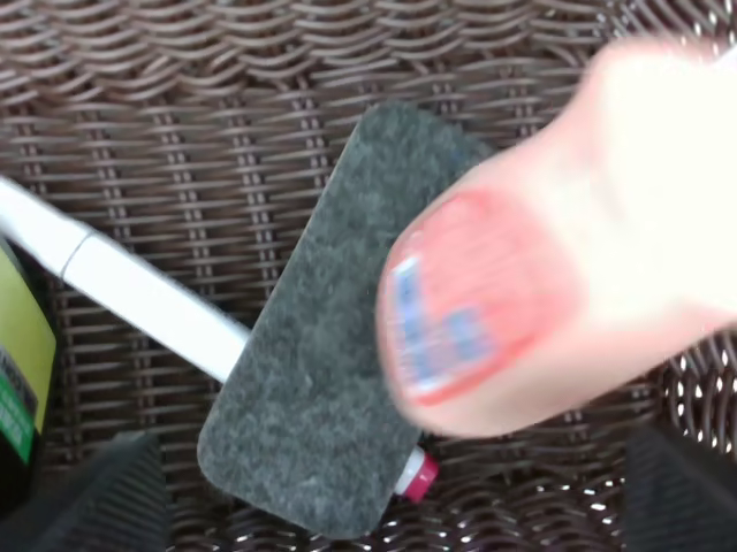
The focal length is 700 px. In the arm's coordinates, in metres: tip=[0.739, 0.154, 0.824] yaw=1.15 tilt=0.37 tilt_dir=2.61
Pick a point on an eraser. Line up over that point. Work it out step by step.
Eraser: at (335, 334)
Where the gripper would land: (377, 391)
Error right in the image: about -0.011 m
Error up in the image: about 0.015 m
Image right, in the arm's axes = (cos(yaw), sin(yaw)) = (cos(1.15), sin(1.15)) = (0.408, 0.913)
Image up, in the arm's axes = (-sin(yaw), cos(yaw)) = (-0.913, 0.408)
Move = error right * image right + error up * image up = -0.011 * (0.408, 0.913) + 0.015 * (-0.913, 0.408) = (-0.018, -0.004) m
Goal = tip + move = (0.739, 0.154) + (-0.018, -0.004) = (0.721, 0.150) m
Length of the move = sqrt((-0.018)^2 + (-0.004)^2) = 0.018 m
Lined up already (within 0.02 m)? 0.018 < 0.02, so yes
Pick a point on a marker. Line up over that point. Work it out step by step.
Marker: at (139, 289)
Where the gripper would land: (377, 391)
Error right in the image: about -0.064 m
Error up in the image: about 0.026 m
Image right, in the arm's axes = (cos(yaw), sin(yaw)) = (cos(1.15), sin(1.15)) = (0.408, 0.913)
Image up, in the arm's axes = (-sin(yaw), cos(yaw)) = (-0.913, 0.408)
Move = error right * image right + error up * image up = -0.064 * (0.408, 0.913) + 0.026 * (-0.913, 0.408) = (-0.050, -0.048) m
Goal = tip + move = (0.739, 0.154) + (-0.050, -0.048) = (0.689, 0.106) m
Length of the move = sqrt((-0.050)^2 + (-0.048)^2) = 0.069 m
Lined up already (within 0.02 m)? 0.069 >= 0.02, so no
